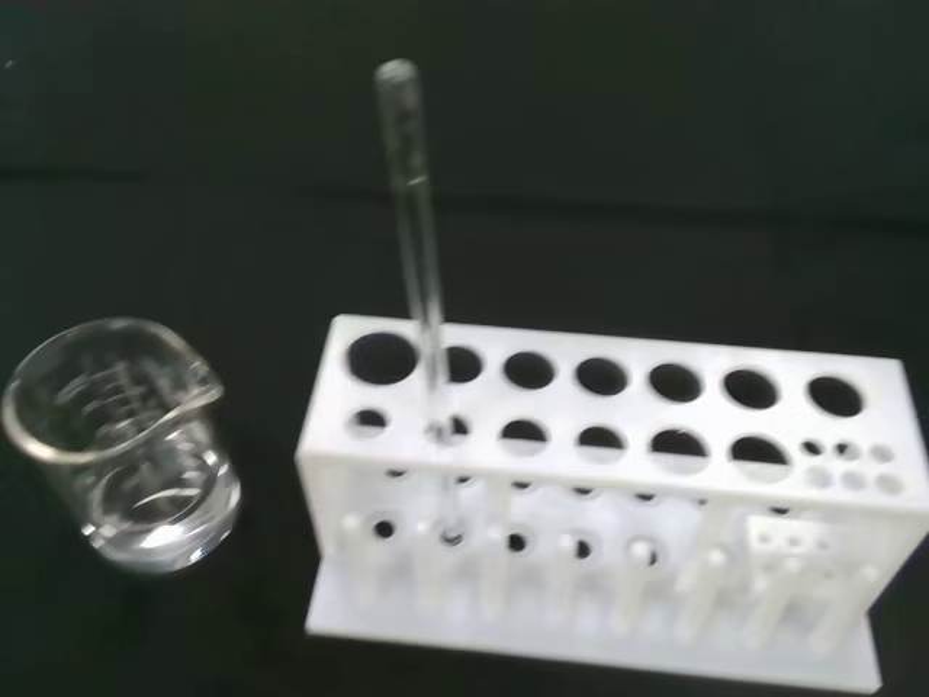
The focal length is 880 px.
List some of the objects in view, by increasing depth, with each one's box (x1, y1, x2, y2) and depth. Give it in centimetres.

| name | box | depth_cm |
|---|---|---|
| glass stirring rod | [375, 60, 463, 545] | 19.7 |
| white test tube rack | [296, 317, 929, 693] | 32.2 |
| clear glass beaker | [1, 318, 240, 572] | 38.5 |

